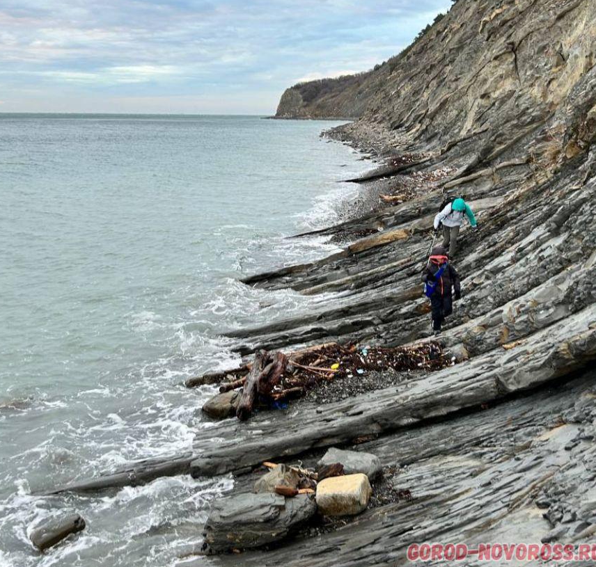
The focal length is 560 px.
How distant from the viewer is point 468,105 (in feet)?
144

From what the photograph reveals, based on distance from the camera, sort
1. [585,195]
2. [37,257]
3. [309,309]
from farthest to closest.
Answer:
[37,257] → [309,309] → [585,195]

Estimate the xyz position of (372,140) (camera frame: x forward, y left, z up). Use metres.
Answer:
(72.34, -9.59, 18.44)

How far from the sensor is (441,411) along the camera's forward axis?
9118 millimetres

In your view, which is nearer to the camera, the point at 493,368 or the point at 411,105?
the point at 493,368

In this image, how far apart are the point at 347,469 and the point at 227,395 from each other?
439 centimetres

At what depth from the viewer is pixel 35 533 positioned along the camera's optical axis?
8946mm

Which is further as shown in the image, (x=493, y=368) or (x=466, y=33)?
(x=466, y=33)

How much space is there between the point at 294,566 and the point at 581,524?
3.42 meters

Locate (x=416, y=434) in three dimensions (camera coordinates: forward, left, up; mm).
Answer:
(9100, -1935, -2462)

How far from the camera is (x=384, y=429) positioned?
31.0 feet

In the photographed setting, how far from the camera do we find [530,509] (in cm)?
600

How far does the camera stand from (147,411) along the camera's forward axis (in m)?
12.7

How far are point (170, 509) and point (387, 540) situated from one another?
412cm

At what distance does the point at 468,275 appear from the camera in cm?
1290

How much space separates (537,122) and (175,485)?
19899 mm

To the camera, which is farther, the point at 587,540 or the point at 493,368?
the point at 493,368

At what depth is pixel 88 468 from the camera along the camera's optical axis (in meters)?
10.8

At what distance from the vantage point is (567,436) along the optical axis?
22.5 feet

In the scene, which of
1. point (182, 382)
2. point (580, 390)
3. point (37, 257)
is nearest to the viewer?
point (580, 390)

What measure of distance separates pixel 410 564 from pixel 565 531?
1709 mm

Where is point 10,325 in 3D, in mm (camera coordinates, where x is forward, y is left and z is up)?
(17838, 9068, -1342)

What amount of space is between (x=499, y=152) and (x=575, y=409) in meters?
17.2
